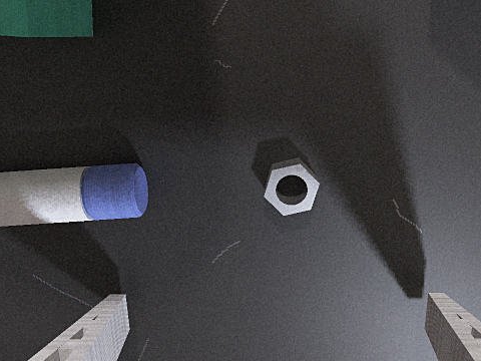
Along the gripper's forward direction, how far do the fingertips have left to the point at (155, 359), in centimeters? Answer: 0.6 centimeters
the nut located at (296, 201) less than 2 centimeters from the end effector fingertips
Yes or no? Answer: No
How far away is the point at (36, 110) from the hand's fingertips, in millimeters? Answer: 84 millimeters
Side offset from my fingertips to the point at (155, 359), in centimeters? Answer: Left by 3.7 centimeters
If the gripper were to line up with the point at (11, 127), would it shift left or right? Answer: Left
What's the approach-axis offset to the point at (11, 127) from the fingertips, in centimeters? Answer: 0.7 centimeters
